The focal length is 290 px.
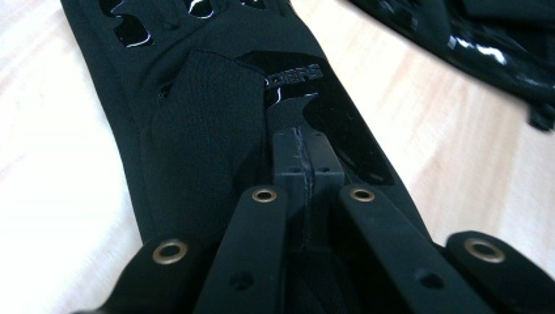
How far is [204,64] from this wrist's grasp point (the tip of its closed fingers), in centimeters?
5.5

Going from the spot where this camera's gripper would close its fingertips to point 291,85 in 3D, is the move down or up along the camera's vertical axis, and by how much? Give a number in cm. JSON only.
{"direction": "up", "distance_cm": 3.2}

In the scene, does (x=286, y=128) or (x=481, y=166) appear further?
(x=481, y=166)

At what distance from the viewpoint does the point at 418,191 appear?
129mm

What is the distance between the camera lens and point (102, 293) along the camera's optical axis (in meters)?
0.091

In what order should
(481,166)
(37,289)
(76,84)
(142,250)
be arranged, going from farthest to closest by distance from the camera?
1. (481,166)
2. (76,84)
3. (37,289)
4. (142,250)

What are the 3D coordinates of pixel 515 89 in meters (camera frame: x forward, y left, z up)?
(0.161, -0.136, 0.039)

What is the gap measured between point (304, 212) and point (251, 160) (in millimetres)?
28

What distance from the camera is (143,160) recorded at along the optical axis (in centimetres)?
9.5

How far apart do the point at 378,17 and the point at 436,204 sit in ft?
0.355

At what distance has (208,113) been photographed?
0.339ft

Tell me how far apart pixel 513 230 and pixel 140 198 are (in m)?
0.162

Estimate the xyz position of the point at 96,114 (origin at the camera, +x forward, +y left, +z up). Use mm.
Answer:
(108, 70, 16)

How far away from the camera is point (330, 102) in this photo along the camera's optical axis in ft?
0.391

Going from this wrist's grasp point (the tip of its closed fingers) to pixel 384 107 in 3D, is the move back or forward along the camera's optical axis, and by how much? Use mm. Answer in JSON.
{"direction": "forward", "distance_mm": 30}

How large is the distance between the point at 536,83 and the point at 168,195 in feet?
0.652

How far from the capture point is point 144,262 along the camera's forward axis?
57mm

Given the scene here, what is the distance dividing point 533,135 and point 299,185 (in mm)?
158

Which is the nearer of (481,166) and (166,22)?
(166,22)

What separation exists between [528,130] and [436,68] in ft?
0.202

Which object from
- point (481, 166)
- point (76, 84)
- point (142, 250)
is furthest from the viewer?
point (481, 166)

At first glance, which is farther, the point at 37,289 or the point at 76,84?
the point at 76,84

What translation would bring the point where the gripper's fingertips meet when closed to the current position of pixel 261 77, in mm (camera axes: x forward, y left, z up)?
(6, 17, 35)

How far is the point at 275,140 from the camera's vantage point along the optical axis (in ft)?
0.325

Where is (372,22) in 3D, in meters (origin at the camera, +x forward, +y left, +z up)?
(0.163, -0.054, 0.077)

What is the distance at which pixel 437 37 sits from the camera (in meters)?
0.158

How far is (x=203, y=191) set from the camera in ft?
0.304
